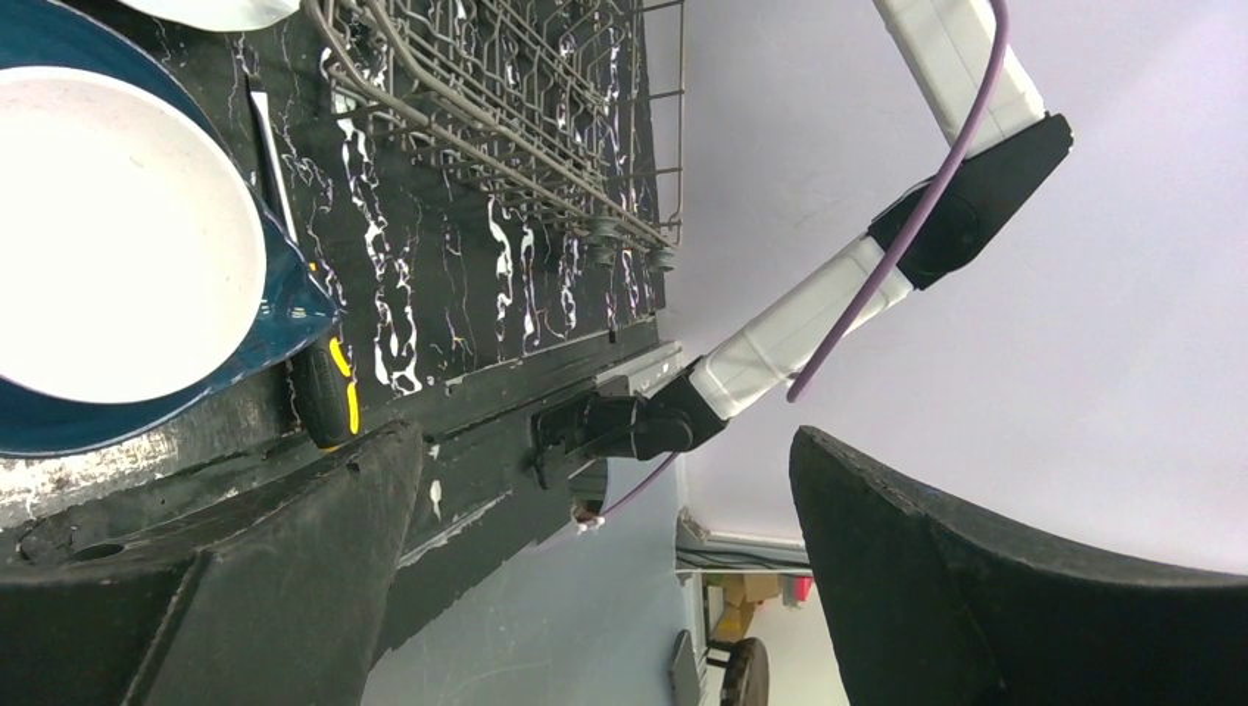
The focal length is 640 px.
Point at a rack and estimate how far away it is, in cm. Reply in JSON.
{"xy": [501, 81], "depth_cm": 50.4}
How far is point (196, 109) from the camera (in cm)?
26.7
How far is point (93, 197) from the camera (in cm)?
21.4
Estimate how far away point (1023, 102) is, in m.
0.406
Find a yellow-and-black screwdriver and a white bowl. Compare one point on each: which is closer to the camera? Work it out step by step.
Yellow-and-black screwdriver: pixel (323, 381), depth ≈ 33.5 cm
White bowl: pixel (131, 236), depth ≈ 22.4 cm
Compare the depths: 22.4 < 33.5
Closer to the camera: white bowl
